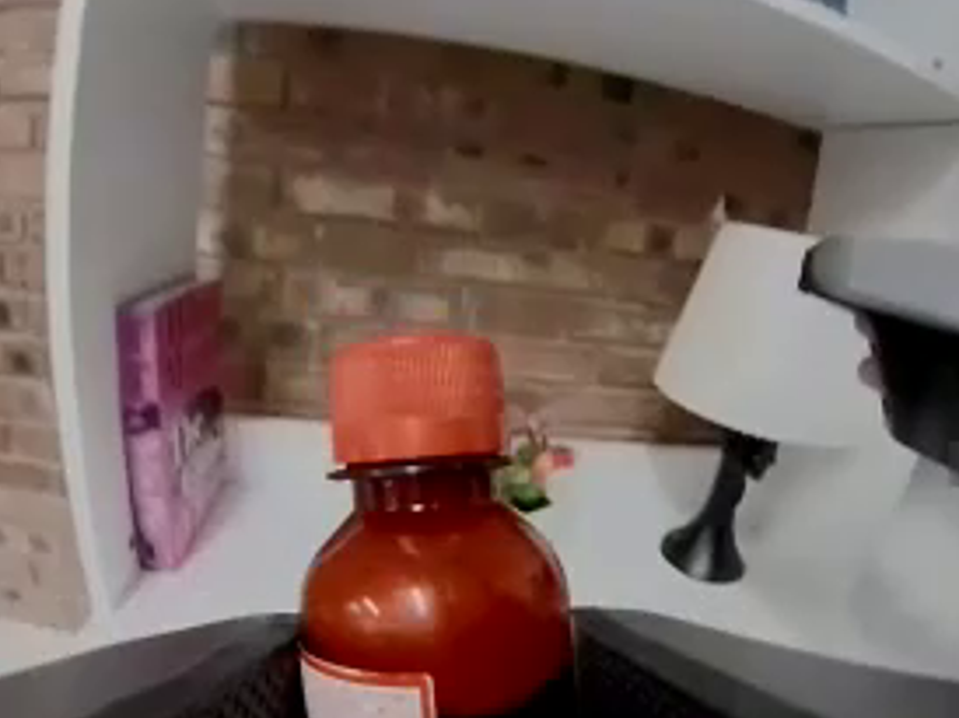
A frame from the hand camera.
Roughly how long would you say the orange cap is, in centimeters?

2.8

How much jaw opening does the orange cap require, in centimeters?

1.9

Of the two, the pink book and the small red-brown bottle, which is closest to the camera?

small red-brown bottle

